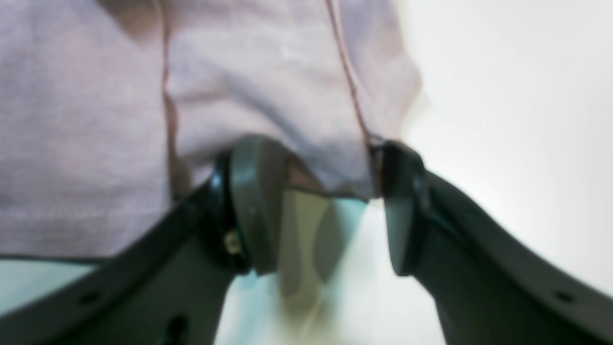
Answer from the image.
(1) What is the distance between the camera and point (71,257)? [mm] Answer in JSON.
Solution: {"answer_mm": 103}
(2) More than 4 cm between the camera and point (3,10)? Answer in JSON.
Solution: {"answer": true}
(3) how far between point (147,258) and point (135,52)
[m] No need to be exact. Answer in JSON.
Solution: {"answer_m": 0.07}
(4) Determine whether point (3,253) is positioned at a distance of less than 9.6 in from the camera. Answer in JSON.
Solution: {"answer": true}
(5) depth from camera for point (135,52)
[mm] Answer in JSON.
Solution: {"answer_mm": 104}
